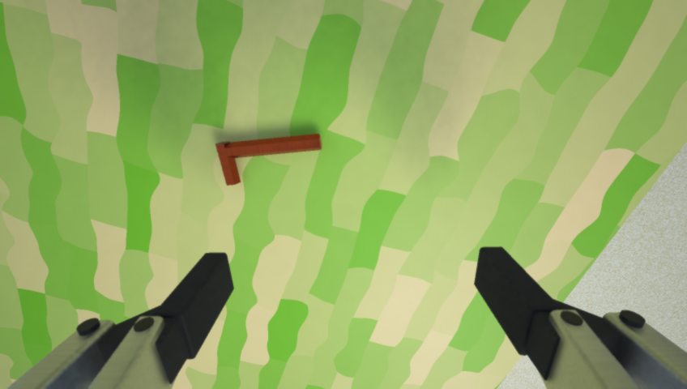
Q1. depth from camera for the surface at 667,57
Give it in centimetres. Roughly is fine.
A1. 12 centimetres

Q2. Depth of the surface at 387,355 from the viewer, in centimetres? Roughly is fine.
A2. 19 centimetres

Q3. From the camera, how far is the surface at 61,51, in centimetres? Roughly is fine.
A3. 13 centimetres

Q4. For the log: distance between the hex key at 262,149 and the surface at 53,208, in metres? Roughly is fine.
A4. 0.13 metres

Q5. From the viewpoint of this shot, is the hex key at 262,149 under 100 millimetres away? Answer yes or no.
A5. no

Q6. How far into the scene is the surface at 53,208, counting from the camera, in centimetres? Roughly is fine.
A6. 16 centimetres

